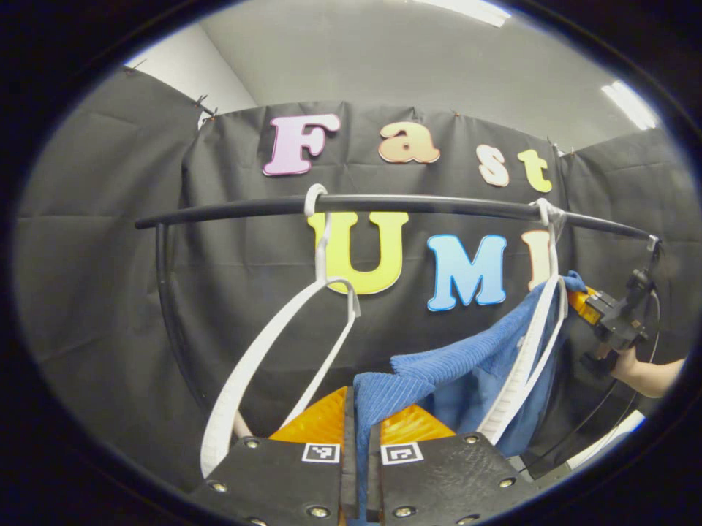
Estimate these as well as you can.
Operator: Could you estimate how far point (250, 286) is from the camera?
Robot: 750 mm
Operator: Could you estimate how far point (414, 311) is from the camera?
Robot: 793 mm
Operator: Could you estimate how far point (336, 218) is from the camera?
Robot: 782 mm
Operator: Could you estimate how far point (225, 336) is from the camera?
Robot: 734 mm
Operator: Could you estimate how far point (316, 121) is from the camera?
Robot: 798 mm
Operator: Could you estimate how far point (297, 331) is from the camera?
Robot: 732 mm
